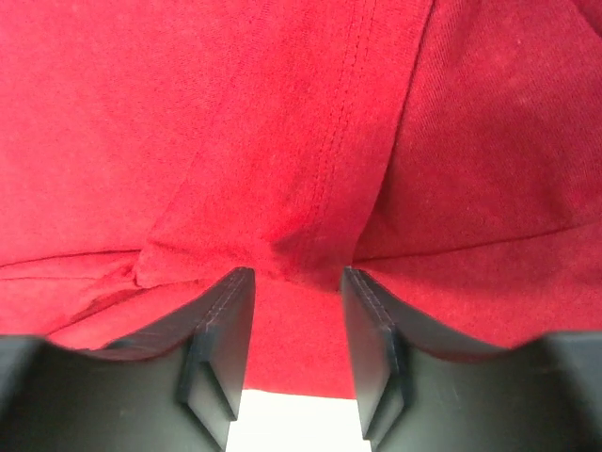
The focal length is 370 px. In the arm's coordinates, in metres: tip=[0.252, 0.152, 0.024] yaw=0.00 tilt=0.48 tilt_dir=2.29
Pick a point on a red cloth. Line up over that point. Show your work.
Red cloth: pixel (410, 140)
Where the gripper would land: (298, 260)
Offset right in the picture ~ 0.038 m
Offset up in the picture ~ 0.054 m
Picture right, in the arm's axes = (cos(yaw), sin(yaw)) = (cos(0.00), sin(0.00)) = (1.000, 0.000)
Picture up, in the arm's axes = (-sin(yaw), cos(yaw)) = (0.000, 1.000)
Move = offset right * picture right + offset up * picture up = 0.038 * (1.000, 0.000) + 0.054 * (0.000, 1.000) = (0.038, 0.054) m
Target = tip + move = (0.252, 0.152) + (0.038, 0.054) = (0.290, 0.206) m
Distance to move = sqrt(0.038**2 + 0.054**2) = 0.066 m
Lined up before moving (within 0.02 m)? 0.066 >= 0.02, so no
